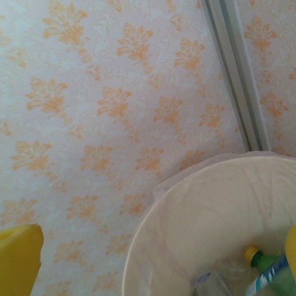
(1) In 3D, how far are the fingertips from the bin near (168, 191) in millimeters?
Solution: Distance from the claw tips to the bin near (168, 191) is estimated at 240 millimeters.
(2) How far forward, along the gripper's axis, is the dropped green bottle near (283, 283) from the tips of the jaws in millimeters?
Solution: Along where the gripper points, the separation between its tips and the dropped green bottle near (283, 283) is 159 millimeters.
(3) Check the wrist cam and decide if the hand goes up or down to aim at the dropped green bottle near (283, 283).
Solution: In the wrist camera image, pointing straight at the dropped green bottle near (283, 283) requires the gripper to move down.
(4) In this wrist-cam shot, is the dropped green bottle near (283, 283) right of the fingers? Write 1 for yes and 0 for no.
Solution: 1
